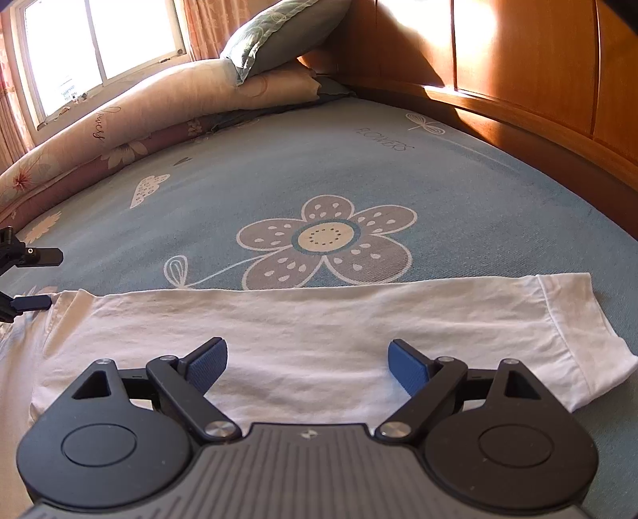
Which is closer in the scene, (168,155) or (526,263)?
(526,263)

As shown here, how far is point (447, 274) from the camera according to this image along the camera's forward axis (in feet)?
0.615

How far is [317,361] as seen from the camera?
15.9 cm

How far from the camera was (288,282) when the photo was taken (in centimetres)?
21.7

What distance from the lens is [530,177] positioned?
0.883 ft

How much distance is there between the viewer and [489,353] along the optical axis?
137 mm

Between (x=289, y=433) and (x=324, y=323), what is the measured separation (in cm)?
12.3

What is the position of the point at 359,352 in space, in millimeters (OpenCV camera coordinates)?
(28, 42, 158)

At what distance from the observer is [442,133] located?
400 millimetres

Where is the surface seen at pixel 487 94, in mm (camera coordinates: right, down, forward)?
(266, -270, 324)

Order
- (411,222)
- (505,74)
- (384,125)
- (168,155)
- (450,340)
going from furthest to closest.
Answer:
1. (168,155)
2. (384,125)
3. (505,74)
4. (411,222)
5. (450,340)

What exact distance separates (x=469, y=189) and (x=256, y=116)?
60.9 centimetres

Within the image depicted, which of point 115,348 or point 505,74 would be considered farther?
point 505,74

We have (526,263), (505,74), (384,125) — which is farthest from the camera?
(384,125)

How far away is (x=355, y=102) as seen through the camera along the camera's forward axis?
0.636m

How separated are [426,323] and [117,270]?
0.298m

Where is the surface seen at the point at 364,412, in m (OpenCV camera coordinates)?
(0.027, 0.066, 0.131)

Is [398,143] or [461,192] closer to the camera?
[461,192]

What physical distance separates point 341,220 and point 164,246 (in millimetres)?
185

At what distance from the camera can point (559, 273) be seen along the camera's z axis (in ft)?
0.531

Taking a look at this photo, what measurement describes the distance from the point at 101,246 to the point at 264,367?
313 millimetres

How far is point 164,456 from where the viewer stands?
1.76 inches

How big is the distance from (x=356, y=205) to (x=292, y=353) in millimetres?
169
